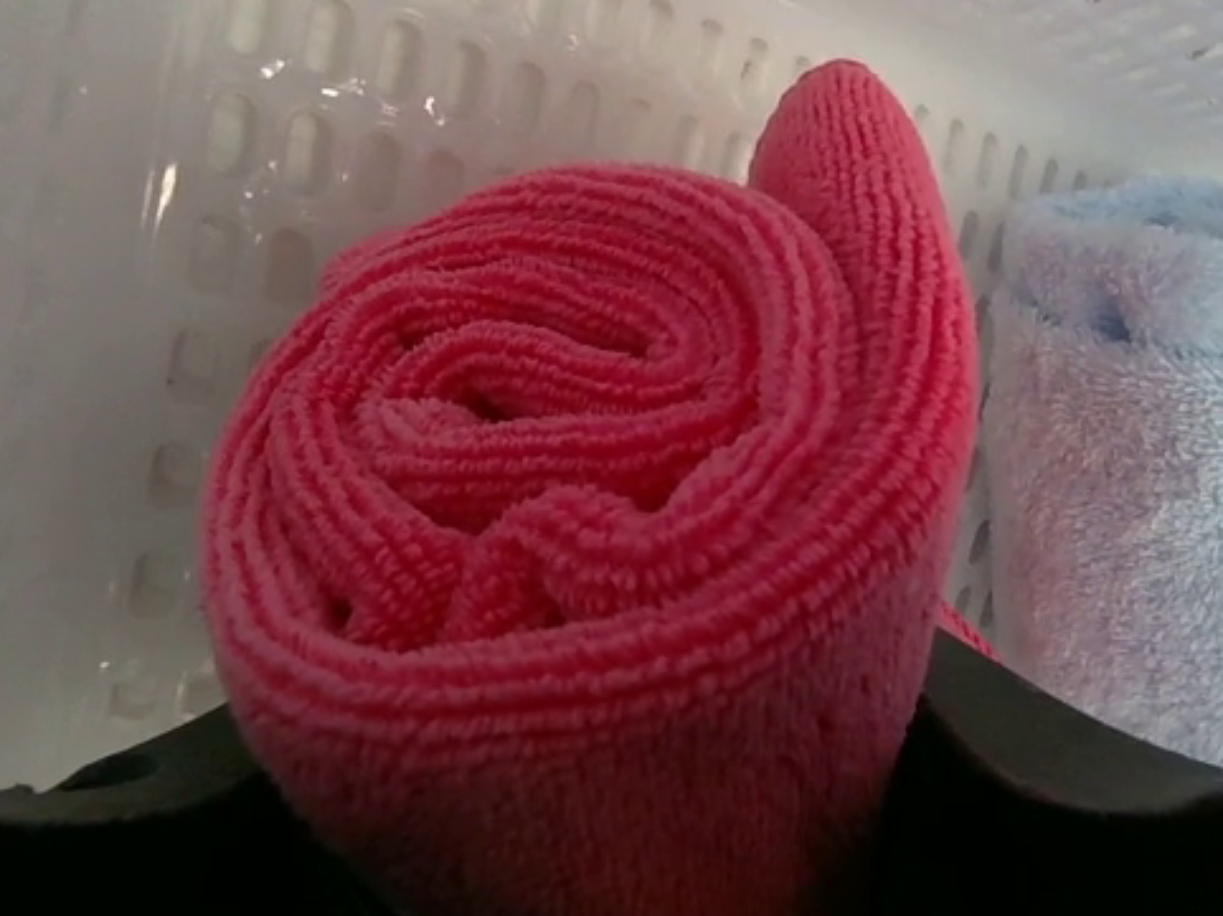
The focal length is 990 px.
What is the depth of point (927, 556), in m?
0.07
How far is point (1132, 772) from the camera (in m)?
0.06
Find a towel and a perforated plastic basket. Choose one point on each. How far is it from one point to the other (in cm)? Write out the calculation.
Towel: at (582, 498), depth: about 7.1 cm
Perforated plastic basket: at (222, 21), depth: about 12.3 cm
Offset in the image plane: about 7.5 cm
Depth offset = 12.3 - 7.1 = 5.2 cm
Straight-line distance = sqrt(offset in the image plane^2 + depth offset^2) = sqrt(7.5^2 + 5.2^2) = 9.1 cm
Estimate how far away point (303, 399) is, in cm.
7.8
